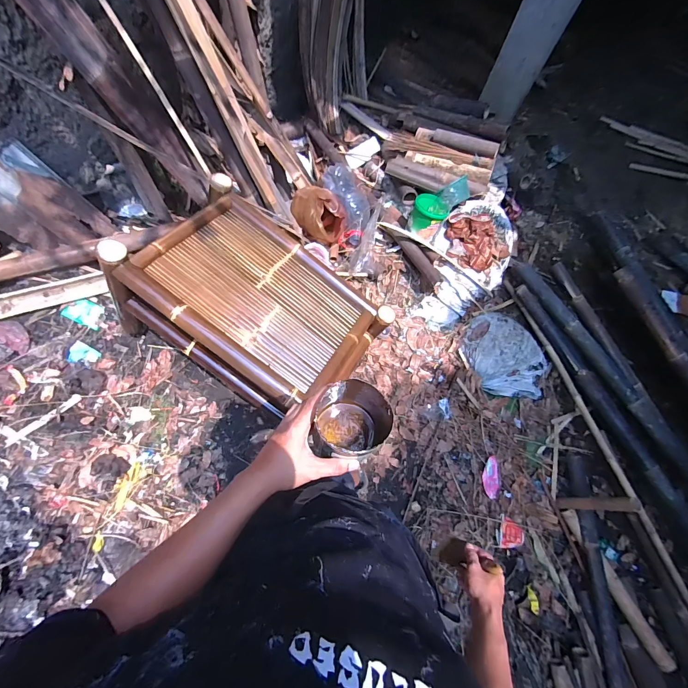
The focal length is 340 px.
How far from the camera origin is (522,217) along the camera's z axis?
2.412 metres

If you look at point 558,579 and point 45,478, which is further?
point 558,579

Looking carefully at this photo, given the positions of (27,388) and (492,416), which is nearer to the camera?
(27,388)

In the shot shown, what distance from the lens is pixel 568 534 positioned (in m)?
1.674

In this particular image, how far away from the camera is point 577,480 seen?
176.1cm

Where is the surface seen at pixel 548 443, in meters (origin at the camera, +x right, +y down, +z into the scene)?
(1.111, 0.545, 1.868)

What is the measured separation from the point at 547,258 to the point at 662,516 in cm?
159.0

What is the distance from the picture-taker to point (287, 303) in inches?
47.97

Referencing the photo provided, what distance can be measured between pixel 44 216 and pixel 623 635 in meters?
3.112

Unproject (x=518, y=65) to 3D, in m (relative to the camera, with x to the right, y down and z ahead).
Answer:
(0.857, -1.362, 1.771)

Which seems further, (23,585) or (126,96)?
(126,96)

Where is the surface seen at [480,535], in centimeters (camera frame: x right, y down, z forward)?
(62.9, 88.8, 156.5)

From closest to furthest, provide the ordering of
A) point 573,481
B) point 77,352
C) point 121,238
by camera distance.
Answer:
point 77,352
point 121,238
point 573,481

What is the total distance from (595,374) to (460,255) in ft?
3.234

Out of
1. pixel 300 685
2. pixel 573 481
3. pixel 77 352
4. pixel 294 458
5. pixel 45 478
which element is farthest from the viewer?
pixel 573 481

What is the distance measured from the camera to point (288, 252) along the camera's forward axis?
131.0 centimetres

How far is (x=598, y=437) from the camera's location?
185.8 cm

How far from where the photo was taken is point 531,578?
158.2 cm

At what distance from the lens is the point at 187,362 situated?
1.472m

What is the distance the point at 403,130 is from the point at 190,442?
201.6 cm

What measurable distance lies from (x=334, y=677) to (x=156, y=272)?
1137 mm

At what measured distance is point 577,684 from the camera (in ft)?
4.429

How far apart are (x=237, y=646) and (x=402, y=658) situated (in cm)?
11.9
